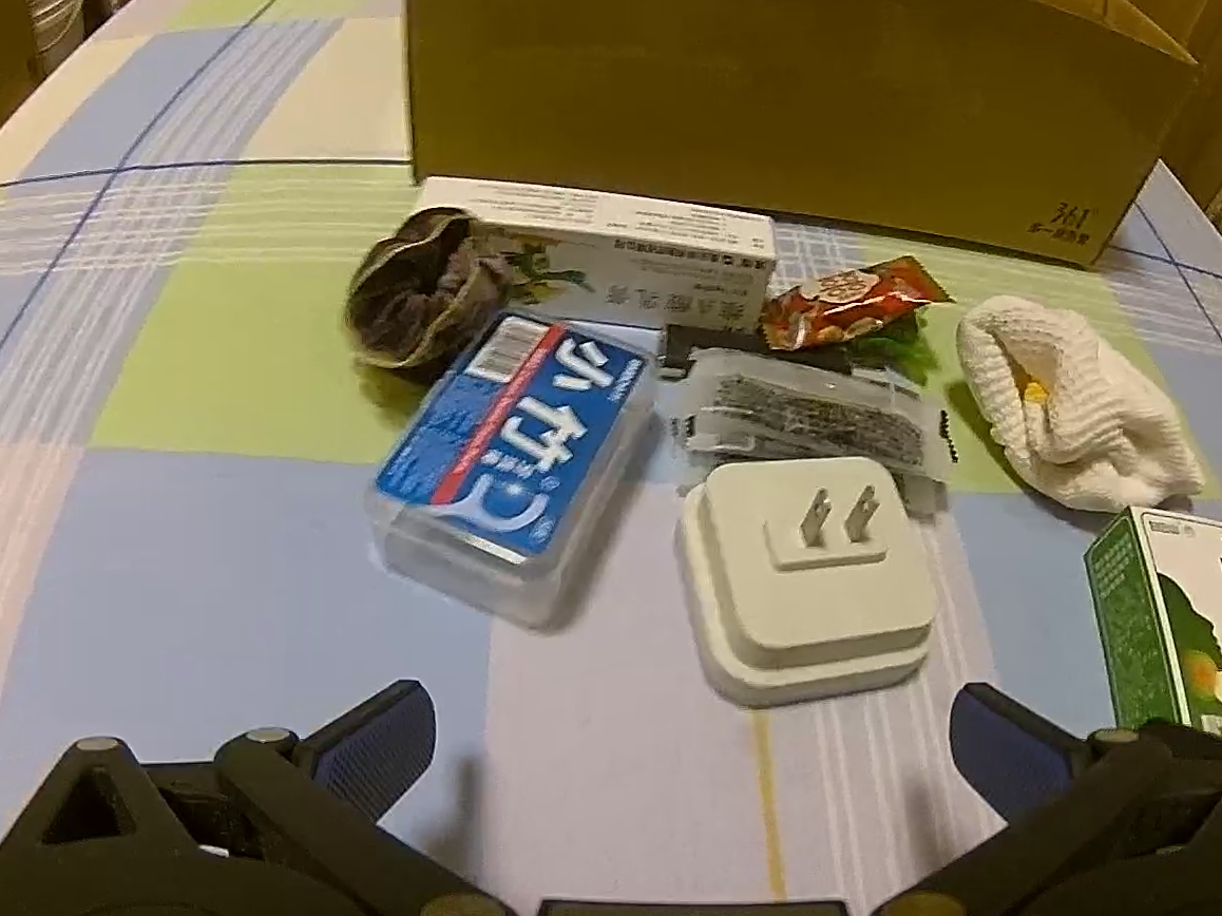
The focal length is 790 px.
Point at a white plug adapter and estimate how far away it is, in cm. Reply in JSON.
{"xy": [805, 568], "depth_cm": 19.8}
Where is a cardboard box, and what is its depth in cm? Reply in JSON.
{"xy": [641, 16], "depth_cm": 24.8}
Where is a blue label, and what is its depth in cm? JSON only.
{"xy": [500, 450], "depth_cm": 19.9}
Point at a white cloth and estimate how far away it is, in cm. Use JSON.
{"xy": [1074, 416], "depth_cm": 23.8}
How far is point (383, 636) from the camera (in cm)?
19.6
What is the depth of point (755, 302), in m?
0.272
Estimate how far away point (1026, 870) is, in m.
0.065
